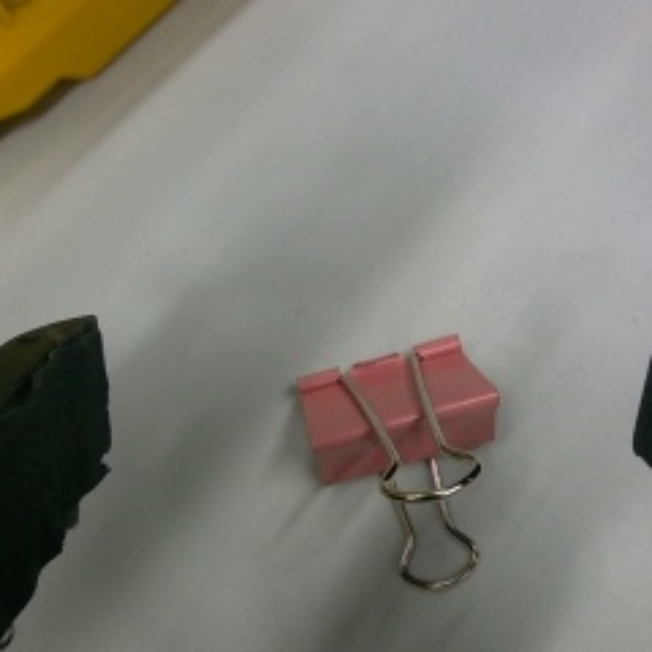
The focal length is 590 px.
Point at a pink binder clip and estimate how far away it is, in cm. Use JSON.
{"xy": [384, 411], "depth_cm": 13.4}
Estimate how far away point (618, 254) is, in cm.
15.9
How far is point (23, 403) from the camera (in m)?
0.071
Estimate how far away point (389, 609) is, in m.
0.132
